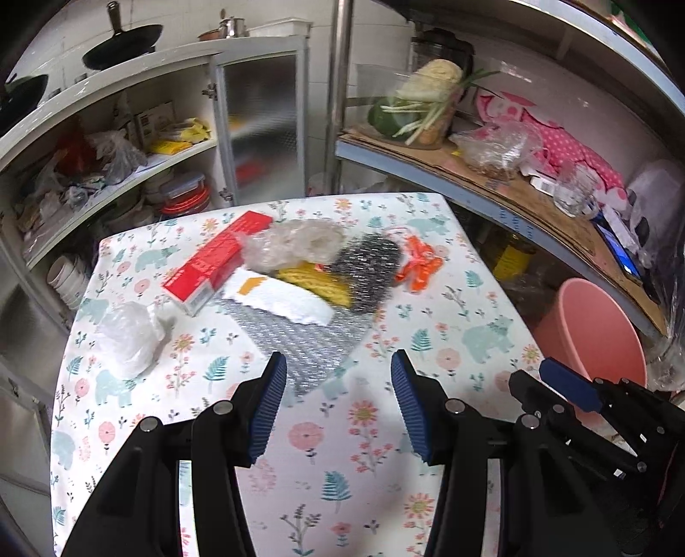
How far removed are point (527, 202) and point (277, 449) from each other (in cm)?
47.3

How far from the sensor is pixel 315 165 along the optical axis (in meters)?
0.574

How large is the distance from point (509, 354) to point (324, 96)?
0.548 metres

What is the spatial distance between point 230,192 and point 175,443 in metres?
0.936

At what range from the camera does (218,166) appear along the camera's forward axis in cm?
78.9

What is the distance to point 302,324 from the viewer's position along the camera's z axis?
208 mm

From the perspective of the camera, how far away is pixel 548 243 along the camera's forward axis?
1.098 ft

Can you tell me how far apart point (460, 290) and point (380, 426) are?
165 millimetres

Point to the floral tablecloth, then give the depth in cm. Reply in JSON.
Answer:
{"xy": [364, 428], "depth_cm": 16.9}

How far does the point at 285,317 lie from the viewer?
21.0cm

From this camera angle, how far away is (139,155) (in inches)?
22.90

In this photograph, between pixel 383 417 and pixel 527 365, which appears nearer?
pixel 383 417

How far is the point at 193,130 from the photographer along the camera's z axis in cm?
66.0

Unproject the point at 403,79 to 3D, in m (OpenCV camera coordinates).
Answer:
(0.111, -0.375, 0.347)

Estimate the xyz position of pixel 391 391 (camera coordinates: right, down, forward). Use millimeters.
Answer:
(38, 76, 188)

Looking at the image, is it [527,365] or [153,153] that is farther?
[153,153]

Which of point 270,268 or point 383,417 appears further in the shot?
point 270,268

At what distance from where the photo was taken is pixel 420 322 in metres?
0.232
